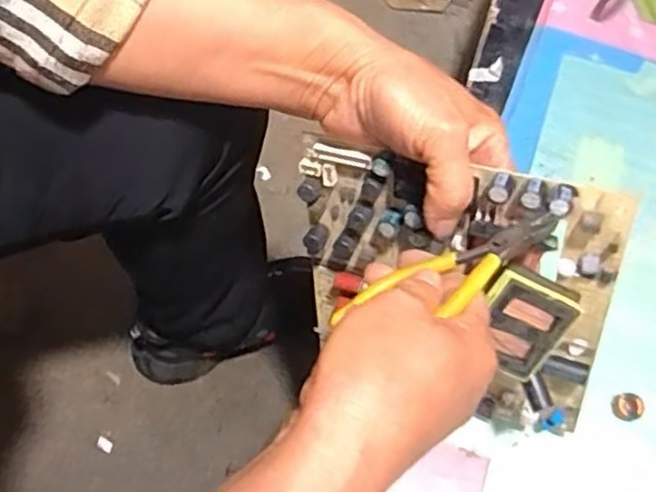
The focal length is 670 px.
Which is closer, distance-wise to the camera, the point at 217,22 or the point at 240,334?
the point at 217,22

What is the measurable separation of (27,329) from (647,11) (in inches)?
28.82

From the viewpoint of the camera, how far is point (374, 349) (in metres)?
0.24

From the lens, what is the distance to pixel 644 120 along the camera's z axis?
0.57 meters

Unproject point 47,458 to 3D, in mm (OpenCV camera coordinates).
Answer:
(-289, 220, 716)

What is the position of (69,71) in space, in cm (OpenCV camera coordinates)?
(-12.0, -8.1, 31.9)

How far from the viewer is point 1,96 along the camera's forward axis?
363 mm

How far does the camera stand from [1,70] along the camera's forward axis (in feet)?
1.17

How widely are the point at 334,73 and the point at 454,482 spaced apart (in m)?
0.26

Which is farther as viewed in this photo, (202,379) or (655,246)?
(202,379)

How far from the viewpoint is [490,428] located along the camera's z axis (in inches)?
17.46

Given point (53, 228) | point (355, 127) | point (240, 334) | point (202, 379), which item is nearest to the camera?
point (355, 127)

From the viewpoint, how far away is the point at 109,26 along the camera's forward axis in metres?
0.31

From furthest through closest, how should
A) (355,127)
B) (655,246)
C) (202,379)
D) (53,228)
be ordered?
1. (202,379)
2. (655,246)
3. (53,228)
4. (355,127)

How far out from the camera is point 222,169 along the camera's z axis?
413mm

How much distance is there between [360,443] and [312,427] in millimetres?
17

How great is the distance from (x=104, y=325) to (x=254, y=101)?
49.7 centimetres

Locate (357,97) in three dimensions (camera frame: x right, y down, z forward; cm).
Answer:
(1.5, -7.4, 33.3)

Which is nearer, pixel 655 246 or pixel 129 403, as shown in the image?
pixel 655 246

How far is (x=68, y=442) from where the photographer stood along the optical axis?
2.379ft

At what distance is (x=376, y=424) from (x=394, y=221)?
0.16 m

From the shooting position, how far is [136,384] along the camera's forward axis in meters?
0.75

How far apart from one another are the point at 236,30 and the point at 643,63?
440 millimetres
